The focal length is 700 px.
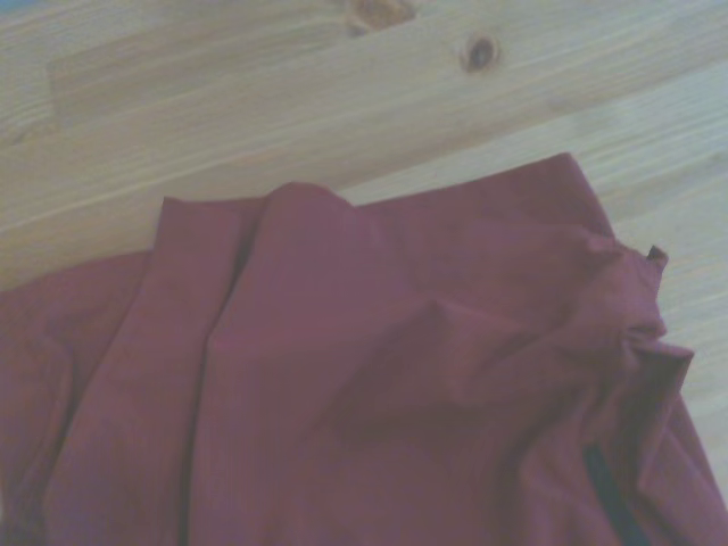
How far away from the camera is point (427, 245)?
0.328 metres

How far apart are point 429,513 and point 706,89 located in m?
0.244

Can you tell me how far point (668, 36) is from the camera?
1.171 ft

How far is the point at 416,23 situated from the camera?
0.372 m

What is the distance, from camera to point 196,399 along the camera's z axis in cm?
30.7

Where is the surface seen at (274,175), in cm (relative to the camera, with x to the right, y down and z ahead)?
(-4.4, -5.1, 35.1)

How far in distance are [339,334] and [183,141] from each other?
0.452 feet

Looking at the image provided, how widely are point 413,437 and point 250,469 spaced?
70 mm

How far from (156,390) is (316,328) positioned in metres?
0.076

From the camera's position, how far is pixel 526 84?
356mm

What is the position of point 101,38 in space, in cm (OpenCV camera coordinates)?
(-14.1, -13.0, 38.4)

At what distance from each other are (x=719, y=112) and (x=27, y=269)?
0.345 metres

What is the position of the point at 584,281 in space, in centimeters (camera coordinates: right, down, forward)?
(9.8, 0.2, 31.1)

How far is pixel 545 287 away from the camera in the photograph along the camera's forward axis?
0.315m

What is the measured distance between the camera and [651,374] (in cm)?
28.9

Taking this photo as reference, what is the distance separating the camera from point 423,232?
1.087 ft

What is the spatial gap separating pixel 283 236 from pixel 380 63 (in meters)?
0.111

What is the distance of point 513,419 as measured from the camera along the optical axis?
0.295 meters
